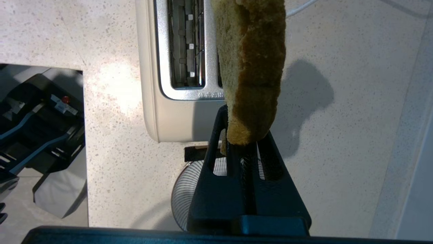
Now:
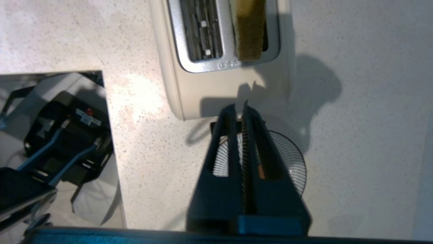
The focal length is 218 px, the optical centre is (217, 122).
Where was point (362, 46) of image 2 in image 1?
[341, 82]
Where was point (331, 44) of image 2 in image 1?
[312, 76]
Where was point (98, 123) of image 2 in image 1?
[74, 112]
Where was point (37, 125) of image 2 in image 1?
[5, 105]
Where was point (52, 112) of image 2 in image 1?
[24, 94]
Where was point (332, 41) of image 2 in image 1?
[314, 73]
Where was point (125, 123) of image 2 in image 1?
[100, 126]
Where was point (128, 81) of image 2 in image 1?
[109, 85]
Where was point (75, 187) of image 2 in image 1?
[40, 175]
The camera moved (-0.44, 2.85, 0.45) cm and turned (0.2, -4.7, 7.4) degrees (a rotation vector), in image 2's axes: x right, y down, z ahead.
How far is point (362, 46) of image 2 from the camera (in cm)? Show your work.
Same point in image 1: (341, 82)
Lens distortion: small
Without the rotation = (341, 82) rotated by (-0.2, 4.7, -7.4) degrees = (359, 63)
Disparity in y = 63 - 46 = 17 px
Pixels from centre = 63 - 122 = -59 px
Depth = (focal length × move down - pixels from centre × move ahead) / disparity = (218 × 2.85 - (-59) × 0.45) / 17 = (621.3 - (-26.55)) / 17 = 647.85 / 17 = 38.1 cm
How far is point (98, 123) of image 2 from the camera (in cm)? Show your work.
Same point in image 1: (74, 112)
Lens distortion: small
Without the rotation = (74, 112) rotated by (-0.2, 4.7, -7.4) degrees = (98, 130)
Disparity in y = 130 - 123 = 7 px, too small to triangulate
Estimated depth ≈ 90.6 cm
